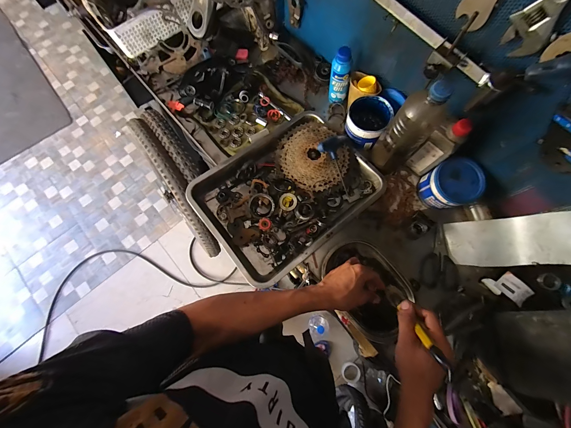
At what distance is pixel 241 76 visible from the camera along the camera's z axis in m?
0.716

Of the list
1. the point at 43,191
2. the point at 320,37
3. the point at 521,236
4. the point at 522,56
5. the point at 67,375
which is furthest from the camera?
the point at 43,191

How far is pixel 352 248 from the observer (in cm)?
58.4

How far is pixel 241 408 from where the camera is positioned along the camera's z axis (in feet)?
0.808

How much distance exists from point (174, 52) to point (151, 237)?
108.5cm

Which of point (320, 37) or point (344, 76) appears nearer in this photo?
point (344, 76)

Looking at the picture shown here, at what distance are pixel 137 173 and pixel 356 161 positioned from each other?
4.834 ft

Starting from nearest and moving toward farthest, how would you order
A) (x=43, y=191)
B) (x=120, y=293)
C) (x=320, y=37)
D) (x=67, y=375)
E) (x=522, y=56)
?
(x=67, y=375)
(x=522, y=56)
(x=320, y=37)
(x=120, y=293)
(x=43, y=191)

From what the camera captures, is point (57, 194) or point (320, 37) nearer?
point (320, 37)

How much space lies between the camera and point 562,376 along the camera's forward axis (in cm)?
36.9

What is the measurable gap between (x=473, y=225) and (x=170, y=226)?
1.432m

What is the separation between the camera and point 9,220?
1486mm

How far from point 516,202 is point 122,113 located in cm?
212.8

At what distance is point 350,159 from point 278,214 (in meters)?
0.222

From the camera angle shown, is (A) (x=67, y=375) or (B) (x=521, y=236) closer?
(A) (x=67, y=375)

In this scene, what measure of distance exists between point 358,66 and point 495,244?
20.44 inches

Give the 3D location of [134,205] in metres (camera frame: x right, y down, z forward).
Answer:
(-0.925, -0.055, 1.533)

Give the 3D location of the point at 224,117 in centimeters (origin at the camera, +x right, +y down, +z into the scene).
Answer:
(-16.7, -26.6, 69.0)

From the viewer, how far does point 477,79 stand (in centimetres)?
41.8

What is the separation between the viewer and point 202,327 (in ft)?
1.170

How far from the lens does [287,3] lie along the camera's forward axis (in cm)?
65.2

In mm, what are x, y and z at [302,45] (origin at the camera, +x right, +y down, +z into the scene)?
(50, -498, 739)

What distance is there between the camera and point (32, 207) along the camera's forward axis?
1.536 m
